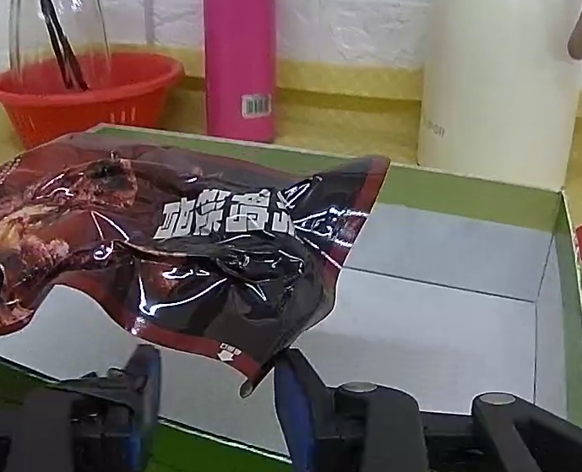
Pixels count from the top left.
the point at <398, 328> or the point at <345, 38> farther away: the point at <345, 38>
nearest pick (the point at <57, 465>, the point at <392, 114>): the point at <57, 465>
the point at <475, 316> depth from viewpoint: 0.32 meters
